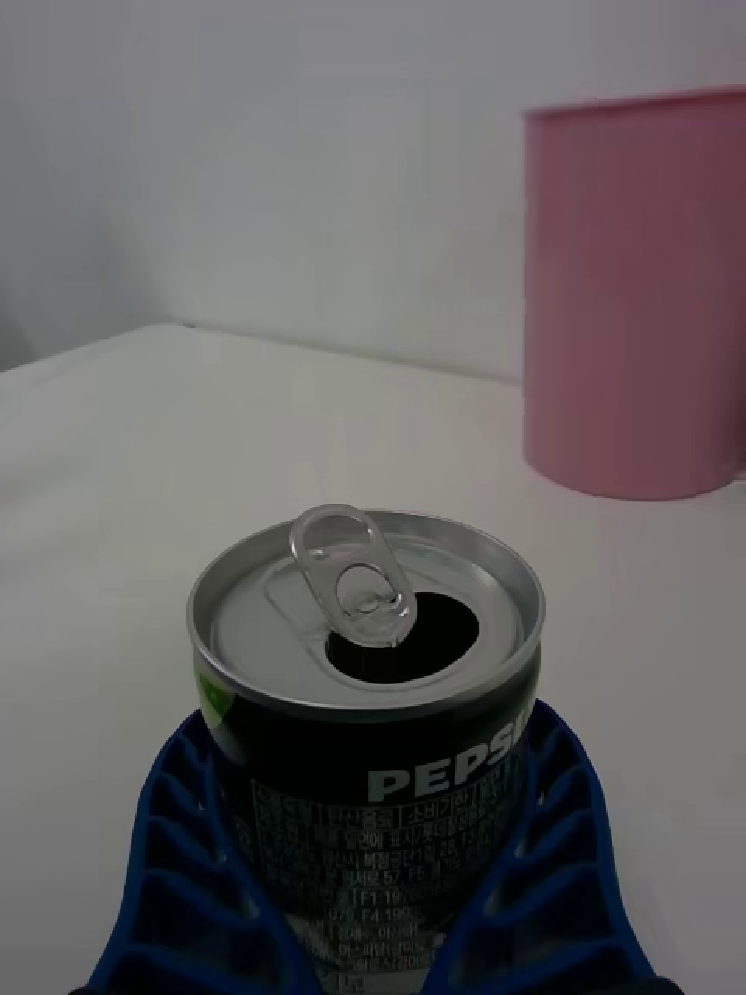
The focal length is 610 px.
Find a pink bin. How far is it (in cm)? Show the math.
Pixel: (636, 246)
Endpoints: (634, 101), (634, 496)
Size in the image = 496 - 101 = 395 px
True size ≈ 21.8 cm
Depth = focal length · true size / size in the image = 610 · 21.8 / 395 = 33.7 cm
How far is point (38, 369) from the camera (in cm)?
81.6
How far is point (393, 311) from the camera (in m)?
0.629
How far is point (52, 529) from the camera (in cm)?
44.2
